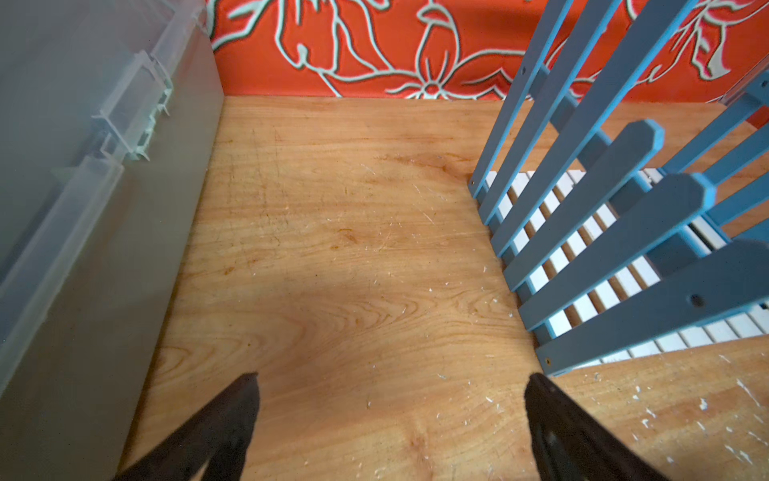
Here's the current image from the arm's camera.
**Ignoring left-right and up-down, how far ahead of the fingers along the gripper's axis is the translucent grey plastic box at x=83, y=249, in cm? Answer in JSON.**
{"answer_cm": 5.4}

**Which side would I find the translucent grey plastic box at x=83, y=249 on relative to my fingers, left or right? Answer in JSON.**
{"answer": "left"}

